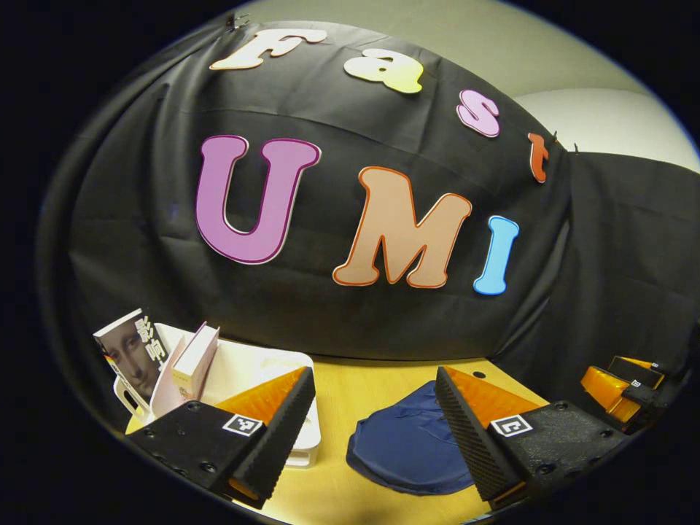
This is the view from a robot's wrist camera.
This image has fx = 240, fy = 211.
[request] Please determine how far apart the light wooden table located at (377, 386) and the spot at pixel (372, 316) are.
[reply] 24.2cm
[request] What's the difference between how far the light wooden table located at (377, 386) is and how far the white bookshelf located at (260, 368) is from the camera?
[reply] 23.0cm
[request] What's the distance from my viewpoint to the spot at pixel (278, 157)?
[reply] 40.7cm
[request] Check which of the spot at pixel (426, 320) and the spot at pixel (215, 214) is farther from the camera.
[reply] the spot at pixel (426, 320)
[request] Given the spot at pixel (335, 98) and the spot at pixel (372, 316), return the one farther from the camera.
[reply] the spot at pixel (372, 316)
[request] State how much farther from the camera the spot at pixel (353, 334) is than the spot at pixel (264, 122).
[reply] 21.1cm
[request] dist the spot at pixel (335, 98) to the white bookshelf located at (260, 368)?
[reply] 66.2cm
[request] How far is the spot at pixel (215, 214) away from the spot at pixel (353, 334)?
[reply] 50.1cm
